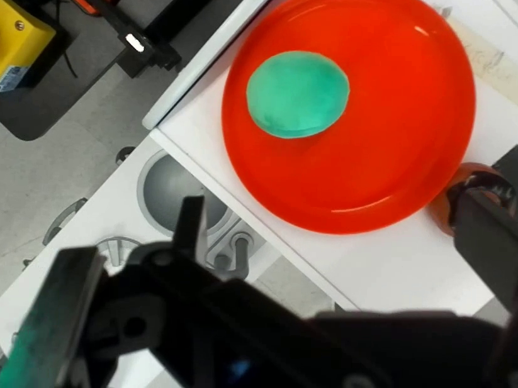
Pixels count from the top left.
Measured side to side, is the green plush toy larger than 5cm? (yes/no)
Yes.
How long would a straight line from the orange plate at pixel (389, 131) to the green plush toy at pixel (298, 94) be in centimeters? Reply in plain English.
I'd say 9.9cm.
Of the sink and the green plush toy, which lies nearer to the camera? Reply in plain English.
The green plush toy is closest.
